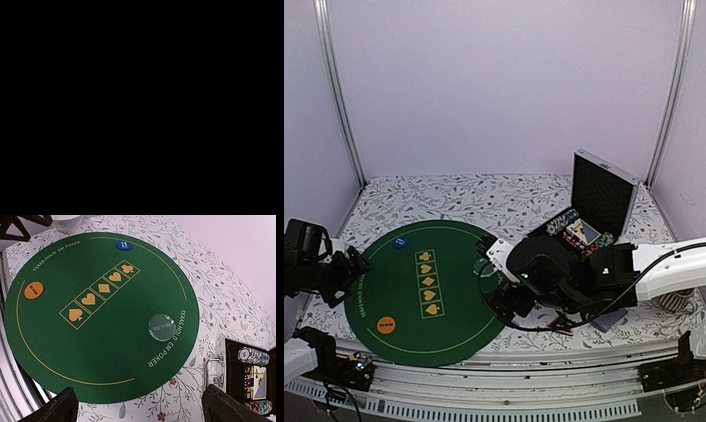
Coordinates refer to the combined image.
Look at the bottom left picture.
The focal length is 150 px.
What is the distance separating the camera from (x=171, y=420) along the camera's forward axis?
0.24m

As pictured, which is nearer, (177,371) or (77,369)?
(77,369)

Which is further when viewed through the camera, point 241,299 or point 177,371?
point 241,299

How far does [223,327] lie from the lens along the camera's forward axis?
0.37 meters

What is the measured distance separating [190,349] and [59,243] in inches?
18.17

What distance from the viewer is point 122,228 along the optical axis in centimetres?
47.8

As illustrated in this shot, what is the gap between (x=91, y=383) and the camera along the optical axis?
23.7 centimetres

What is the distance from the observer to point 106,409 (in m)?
0.22

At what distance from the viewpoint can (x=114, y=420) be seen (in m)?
0.22

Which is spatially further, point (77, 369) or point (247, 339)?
point (247, 339)

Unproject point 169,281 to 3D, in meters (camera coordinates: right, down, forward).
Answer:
(0.085, -0.099, 0.394)

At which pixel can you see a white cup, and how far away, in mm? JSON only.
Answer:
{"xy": [68, 220], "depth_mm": 350}

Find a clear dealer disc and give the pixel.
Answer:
[163, 327]

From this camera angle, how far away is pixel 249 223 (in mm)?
370

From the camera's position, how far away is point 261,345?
0.38 m

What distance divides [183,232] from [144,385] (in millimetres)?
623

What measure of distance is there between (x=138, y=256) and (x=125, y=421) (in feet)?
1.34

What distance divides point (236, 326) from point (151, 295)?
10.85 inches

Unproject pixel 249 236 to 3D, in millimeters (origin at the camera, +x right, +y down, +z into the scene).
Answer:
(413, -306, 397)
